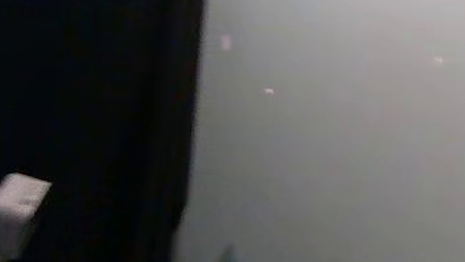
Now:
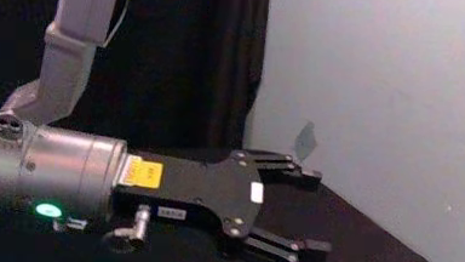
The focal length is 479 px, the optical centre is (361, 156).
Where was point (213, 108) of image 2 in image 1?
[139, 232]
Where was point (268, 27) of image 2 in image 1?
[192, 154]
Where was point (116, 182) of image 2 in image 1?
out of view
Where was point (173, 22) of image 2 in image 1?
[100, 155]
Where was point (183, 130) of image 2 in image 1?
[109, 255]
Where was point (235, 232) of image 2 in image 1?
out of view
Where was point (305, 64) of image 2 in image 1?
[225, 191]
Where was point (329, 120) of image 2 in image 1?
[247, 244]
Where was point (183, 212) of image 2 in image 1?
out of view
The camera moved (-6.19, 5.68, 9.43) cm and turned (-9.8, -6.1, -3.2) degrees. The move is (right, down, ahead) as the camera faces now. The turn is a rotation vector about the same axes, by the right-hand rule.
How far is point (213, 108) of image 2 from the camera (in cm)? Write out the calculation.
Same point in image 1: (139, 232)
Lens distortion: small
Without the rotation = (139, 232) rotated by (9.8, 6.1, 3.2) degrees = (199, 138)
Disparity in y = 138 - 108 = 30 px
Pixels from centre = 138 - 156 = -18 px
Depth = (focal length * move down - pixels from centre * move ahead) / disparity = (479 * 5.68 - (-18) * 9.43) / 30 = (2720.72 - (-169.74)) / 30 = 2890.46 / 30 = 96.3 cm
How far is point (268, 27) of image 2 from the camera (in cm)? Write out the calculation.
Same point in image 1: (192, 154)
Lens distortion: small
Without the rotation = (192, 154) rotated by (9.8, 6.1, 3.2) degrees = (248, 65)
Disparity in y = 65 - 27 = 38 px
Pixels from centre = 65 - 156 = -91 px
Depth = (focal length * move down - pixels from centre * move ahead) / disparity = (479 * 5.68 - (-91) * 9.43) / 38 = (2720.72 - (-858.13)) / 38 = 3578.85 / 38 = 94.2 cm
